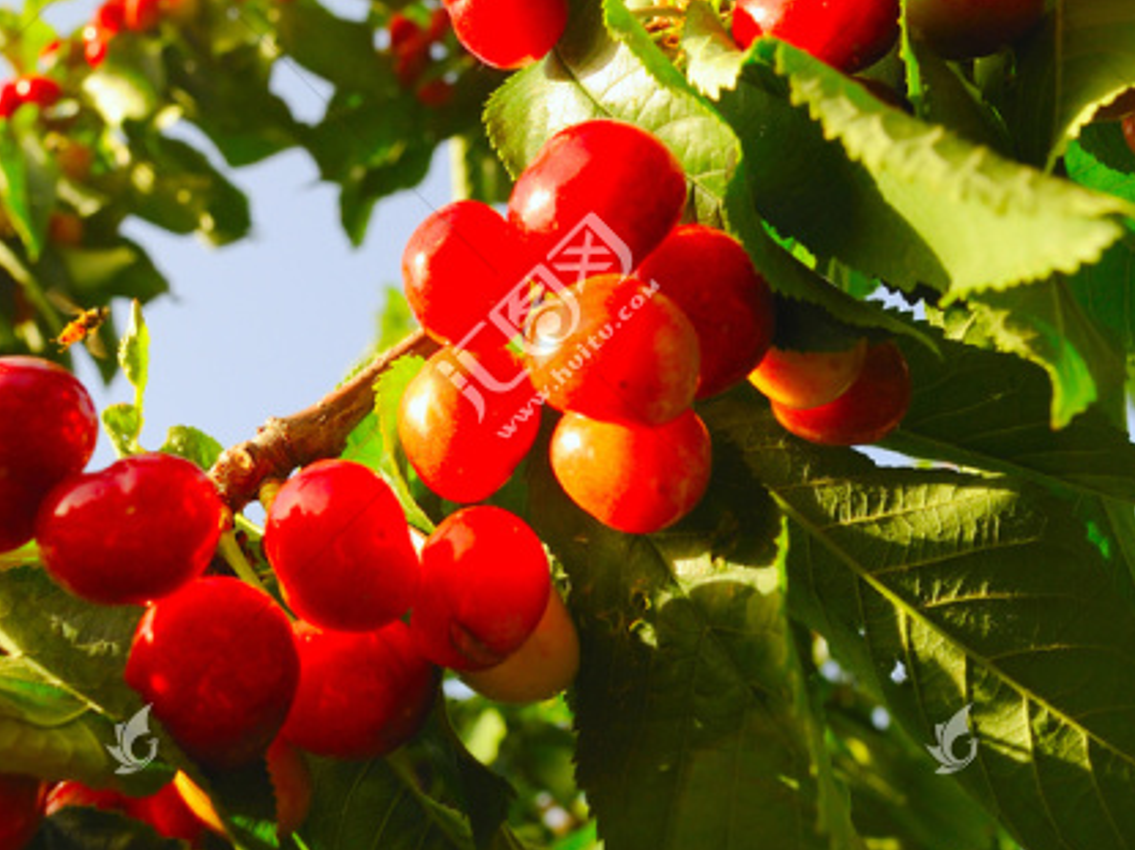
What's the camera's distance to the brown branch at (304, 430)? The brown branch at (304, 430) sits about 0.221 metres away.
